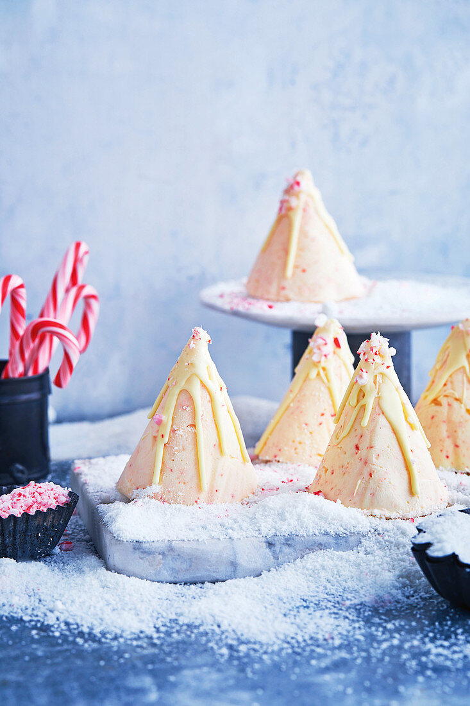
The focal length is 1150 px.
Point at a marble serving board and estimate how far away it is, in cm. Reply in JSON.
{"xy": [197, 550], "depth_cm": 61.8}
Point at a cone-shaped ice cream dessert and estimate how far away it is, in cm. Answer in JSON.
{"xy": [379, 445], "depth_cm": 64.6}
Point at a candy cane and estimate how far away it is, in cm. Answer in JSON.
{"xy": [57, 294], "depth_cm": 82.6}
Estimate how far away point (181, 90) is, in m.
1.03
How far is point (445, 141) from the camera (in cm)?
111.2
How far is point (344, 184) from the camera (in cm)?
109.9
